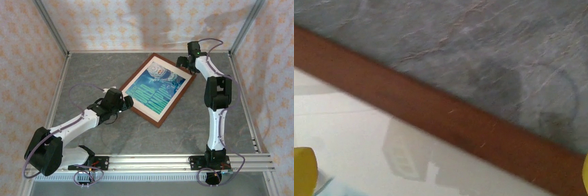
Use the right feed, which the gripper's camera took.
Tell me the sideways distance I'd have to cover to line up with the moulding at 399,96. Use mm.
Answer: From here, 28mm left.
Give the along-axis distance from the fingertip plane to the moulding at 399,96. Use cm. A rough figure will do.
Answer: 6cm in the pointing direction.
